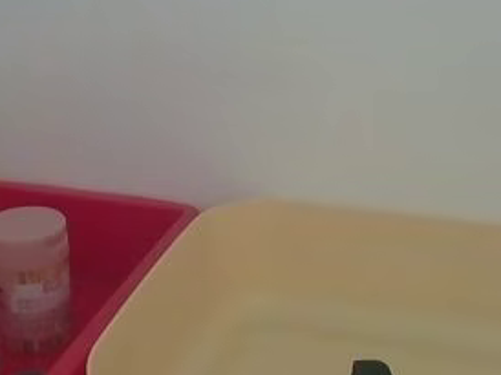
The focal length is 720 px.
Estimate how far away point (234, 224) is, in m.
0.474
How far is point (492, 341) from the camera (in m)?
0.449
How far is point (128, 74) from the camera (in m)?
0.482
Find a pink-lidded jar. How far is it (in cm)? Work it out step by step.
Position in the image: (28, 246)
Endpoints: (22, 207), (37, 352)
Size in pixels = sqrt((37 - 22)^2 + (352 - 207)^2) = 146 px
Real size: about 8.9 cm
Depth = focal length * real size / size in pixels = 720 * 8.9 / 146 = 43.9 cm
